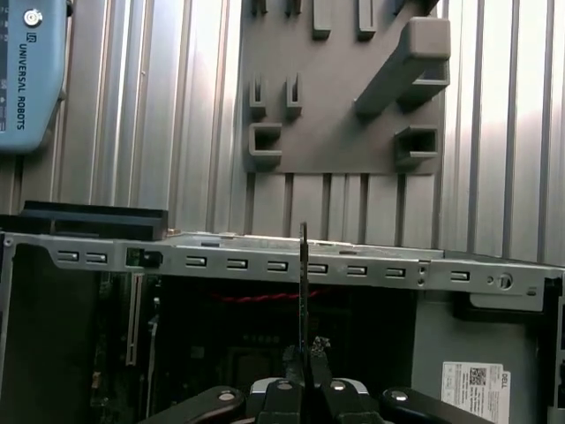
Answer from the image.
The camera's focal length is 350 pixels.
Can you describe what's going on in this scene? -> A gripper is positioned over an open metal case with electronics inside, resting on a ridged metal surface. Behind the case is a grey fixture with several raised brackets and slots. Part of a blue device labelled Universal Robots shows at the upper left.
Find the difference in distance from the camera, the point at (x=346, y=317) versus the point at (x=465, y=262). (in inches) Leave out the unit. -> 5.9
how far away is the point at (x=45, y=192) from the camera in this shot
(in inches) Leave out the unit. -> 13.8
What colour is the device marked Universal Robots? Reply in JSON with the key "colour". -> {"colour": "blue"}
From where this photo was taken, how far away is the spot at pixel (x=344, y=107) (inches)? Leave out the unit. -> 14.2
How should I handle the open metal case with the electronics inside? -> Hold it by the outer metal frame and avoid touching the circuit boards inside.
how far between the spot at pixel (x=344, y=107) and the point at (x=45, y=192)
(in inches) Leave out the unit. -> 12.5
